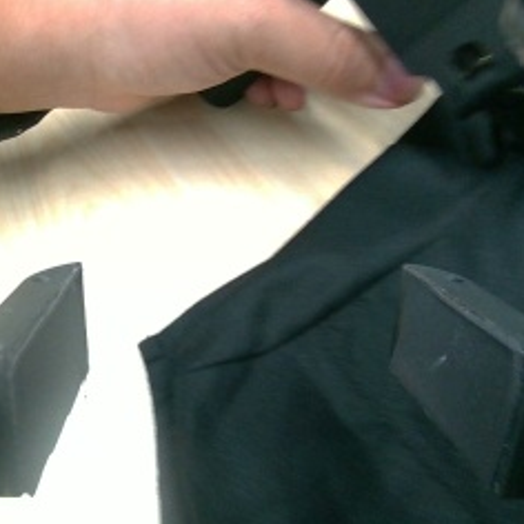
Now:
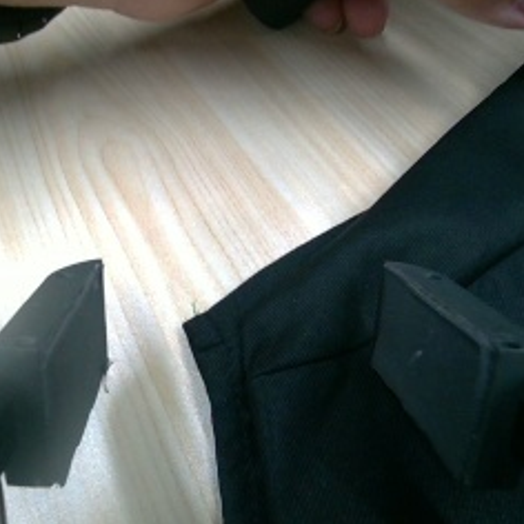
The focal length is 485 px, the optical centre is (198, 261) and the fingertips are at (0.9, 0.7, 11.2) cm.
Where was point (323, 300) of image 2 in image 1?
[238, 320]
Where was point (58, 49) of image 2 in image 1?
[54, 134]
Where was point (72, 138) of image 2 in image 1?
[62, 205]
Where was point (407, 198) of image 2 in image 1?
[305, 238]
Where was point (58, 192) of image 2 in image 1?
[51, 246]
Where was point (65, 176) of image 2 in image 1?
[57, 234]
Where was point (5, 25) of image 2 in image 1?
[7, 128]
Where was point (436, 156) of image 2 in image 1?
[334, 205]
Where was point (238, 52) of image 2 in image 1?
[193, 127]
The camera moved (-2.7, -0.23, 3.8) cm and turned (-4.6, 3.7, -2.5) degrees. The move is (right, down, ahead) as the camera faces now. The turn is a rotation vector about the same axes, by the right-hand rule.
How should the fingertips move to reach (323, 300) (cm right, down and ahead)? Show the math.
Same point in image 1: (238, 320)
Lens distortion: small
With the camera's turn undone = (238, 320) rotated by (4.6, -3.7, 2.5) degrees = (205, 282)
Parallax in x = 205 - 323 = -118 px
Pixels from centre = 205 - 198 = 7 px
Depth = (focal length · move right - pixels from centre · move ahead) / parallax = (485 · (-2.7) - 7 · 3.8) / (-118) = (-1309.5 - 26.6) / (-118) = -1336.1 / (-118) = 11.3 cm
Right of the camera = (x - centre x) · depth / focal length = (323 - 198) · 11.3 / 485 = 2.9 cm
Down from the camera = (y - centre y) · depth / focal length = (300 - 261) · 11.3 / 485 = 0.9 cm
From the fingertips = (right, down, depth) - fingertips = (2.9, 0.9, 11.3) - (0.9, 0.7, 11.2) = (2.0, 0.2, 0.1) cm
Between the fingers? maybe
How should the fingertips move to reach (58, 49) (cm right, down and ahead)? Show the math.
Same point in image 1: (54, 134)
Lens distortion: small
With the camera's turn undone = (54, 134) rotated by (4.6, -3.7, 2.5) degrees = (22, 81)
Parallax in x = 22 - 58 = -36 px
Pixels from centre = 22 - 198 = -176 px
Depth = (focal length · move right - pixels from centre · move ahead) / parallax = (485 · (-2.7) - (-176) · 3.8) / (-36) = (-1309.5 - (-668.8)) / (-36) = -640.7 / (-36) = 17.8 cm
Right of the camera = (x - centre x) · depth / focal length = (58 - 198) · 17.8 / 485 = -5.1 cm
Down from the camera = (y - centre y) · depth / focal length = (49 - 261) · 17.8 / 485 = -7.8 cm
From the fingertips = (right, down, depth) - fingertips = (-5.1, -7.8, 17.8) - (0.9, 0.7, 11.2) = (-6.0, -8.5, 6.6) cm
Between the fingers? no
